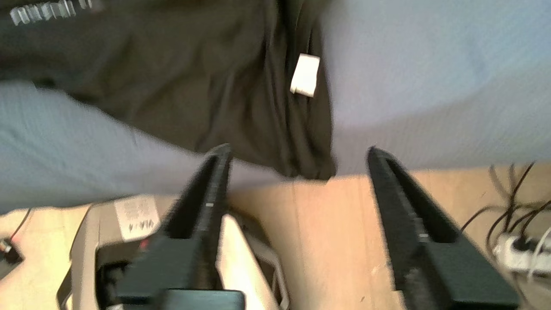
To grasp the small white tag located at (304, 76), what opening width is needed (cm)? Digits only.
2.2

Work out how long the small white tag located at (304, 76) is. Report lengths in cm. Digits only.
3.7

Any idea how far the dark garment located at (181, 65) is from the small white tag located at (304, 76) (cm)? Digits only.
12.1

